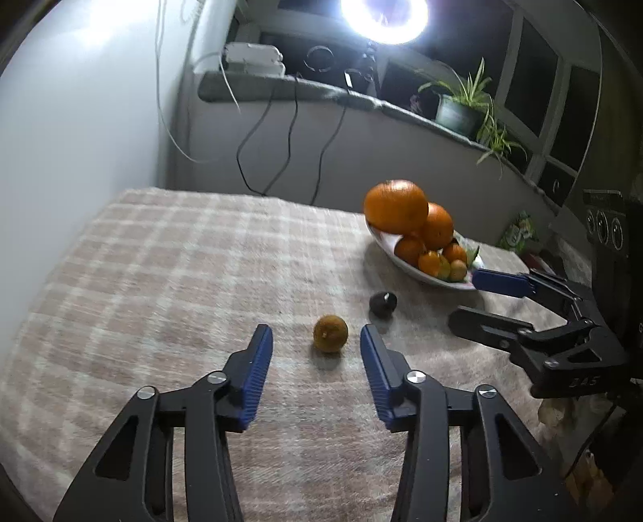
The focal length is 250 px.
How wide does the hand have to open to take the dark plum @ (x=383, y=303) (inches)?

roughly 1.0 in

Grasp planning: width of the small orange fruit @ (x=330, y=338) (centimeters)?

I'd estimate 2.5 cm.

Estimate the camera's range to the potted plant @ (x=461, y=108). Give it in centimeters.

54.4 cm.

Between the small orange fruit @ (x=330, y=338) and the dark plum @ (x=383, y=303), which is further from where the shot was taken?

The dark plum is the more distant one.

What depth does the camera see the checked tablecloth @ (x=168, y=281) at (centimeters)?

Roughly 18.7 cm.

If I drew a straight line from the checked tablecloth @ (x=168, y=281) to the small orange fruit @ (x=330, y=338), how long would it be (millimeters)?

That's roughly 143 mm.

